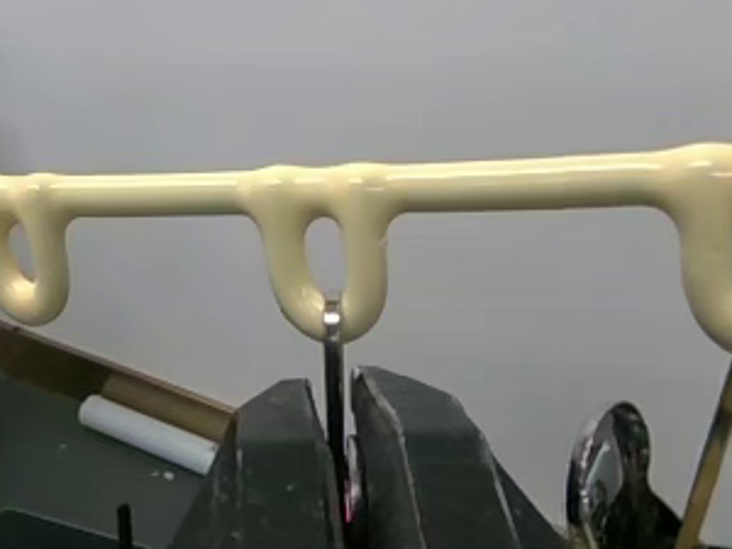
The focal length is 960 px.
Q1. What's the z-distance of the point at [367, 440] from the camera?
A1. 0.090 m

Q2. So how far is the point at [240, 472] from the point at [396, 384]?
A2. 0.023 m

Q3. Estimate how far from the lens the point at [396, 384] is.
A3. 0.095 m

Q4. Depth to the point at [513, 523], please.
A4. 0.074 m

